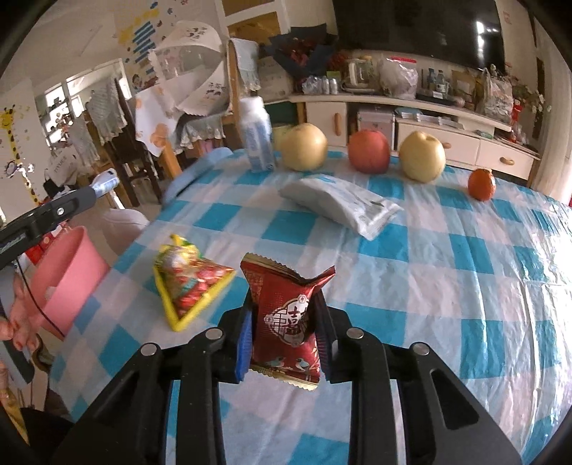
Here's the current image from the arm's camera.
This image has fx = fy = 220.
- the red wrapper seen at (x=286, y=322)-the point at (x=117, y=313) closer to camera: the red wrapper seen at (x=286, y=322)
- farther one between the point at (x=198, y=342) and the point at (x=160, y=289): the point at (x=160, y=289)
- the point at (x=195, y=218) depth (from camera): 309 millimetres
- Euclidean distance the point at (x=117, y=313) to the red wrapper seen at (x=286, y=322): 232 millimetres
